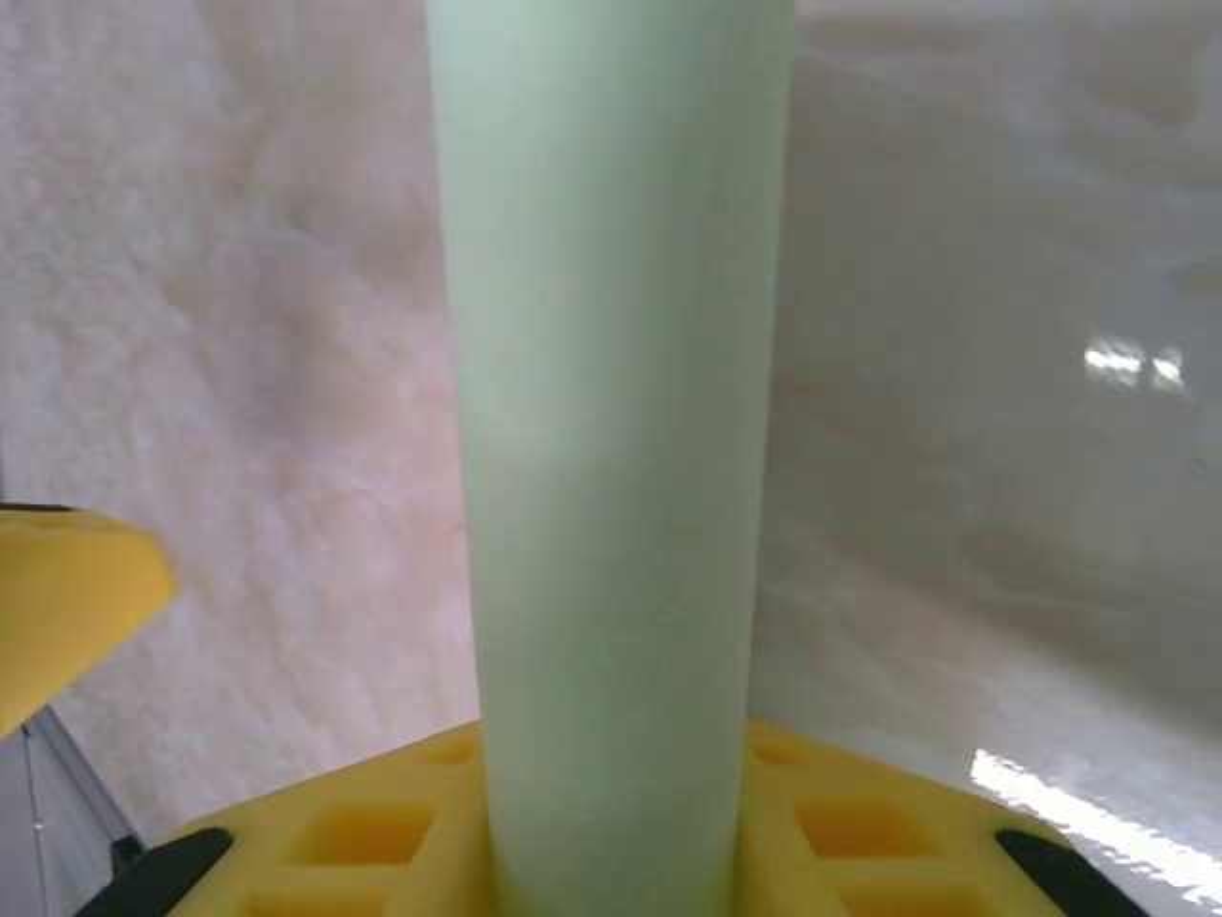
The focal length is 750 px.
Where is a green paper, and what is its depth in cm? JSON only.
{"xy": [613, 128], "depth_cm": 4.8}
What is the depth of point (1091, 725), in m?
0.099
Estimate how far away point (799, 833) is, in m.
0.063
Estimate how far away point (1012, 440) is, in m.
0.100
